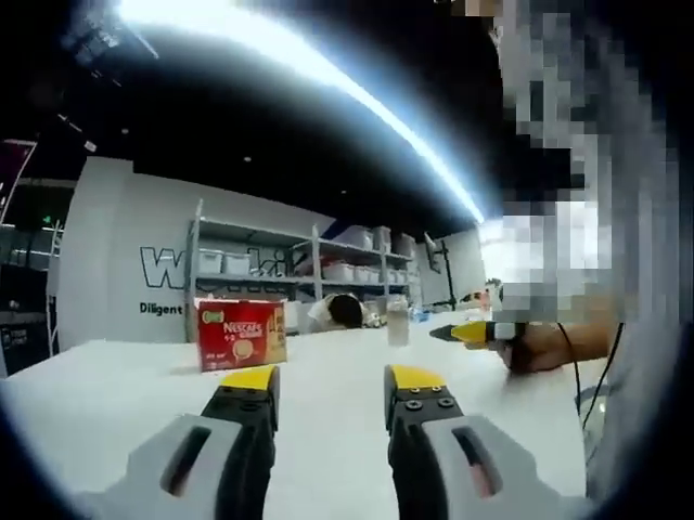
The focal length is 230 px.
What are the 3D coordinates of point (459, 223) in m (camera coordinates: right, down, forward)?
(2.752, -0.889, 4.715)

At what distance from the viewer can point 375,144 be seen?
240.6 centimetres

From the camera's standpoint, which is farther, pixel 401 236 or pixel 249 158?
pixel 401 236

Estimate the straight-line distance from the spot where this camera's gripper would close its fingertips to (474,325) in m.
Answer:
0.209

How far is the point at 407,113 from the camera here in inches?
73.46

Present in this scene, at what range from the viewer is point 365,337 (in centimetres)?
98.8

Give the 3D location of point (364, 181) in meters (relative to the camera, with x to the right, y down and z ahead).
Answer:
(0.367, -1.173, 3.171)

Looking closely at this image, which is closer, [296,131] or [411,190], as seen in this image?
[296,131]

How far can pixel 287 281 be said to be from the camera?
100.18 inches

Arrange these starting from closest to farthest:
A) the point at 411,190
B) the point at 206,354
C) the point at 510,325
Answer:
the point at 510,325, the point at 206,354, the point at 411,190

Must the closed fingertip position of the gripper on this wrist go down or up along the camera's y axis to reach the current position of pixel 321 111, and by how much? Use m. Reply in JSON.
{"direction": "up", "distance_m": 1.497}

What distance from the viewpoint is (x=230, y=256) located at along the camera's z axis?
2.166 m

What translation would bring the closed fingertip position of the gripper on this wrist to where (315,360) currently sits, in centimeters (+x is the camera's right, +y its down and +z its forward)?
(-6.6, 22.3, 47.4)

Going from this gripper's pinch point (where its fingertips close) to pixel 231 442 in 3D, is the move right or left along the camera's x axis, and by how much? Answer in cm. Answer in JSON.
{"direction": "left", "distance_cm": 2.8}

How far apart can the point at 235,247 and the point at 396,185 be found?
8.154ft

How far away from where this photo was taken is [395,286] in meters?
4.242

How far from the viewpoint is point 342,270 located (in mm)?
3249

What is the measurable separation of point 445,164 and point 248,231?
2.660m

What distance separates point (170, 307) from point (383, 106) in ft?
9.952

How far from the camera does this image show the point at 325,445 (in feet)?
0.574

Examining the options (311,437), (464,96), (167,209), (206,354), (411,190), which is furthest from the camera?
(411,190)

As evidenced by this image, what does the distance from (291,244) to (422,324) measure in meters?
2.317

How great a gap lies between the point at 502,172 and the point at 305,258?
350.6 centimetres

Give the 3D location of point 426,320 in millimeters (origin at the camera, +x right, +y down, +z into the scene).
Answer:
(567, 376, 1384)

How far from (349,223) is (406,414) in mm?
4498

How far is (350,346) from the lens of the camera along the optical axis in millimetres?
810
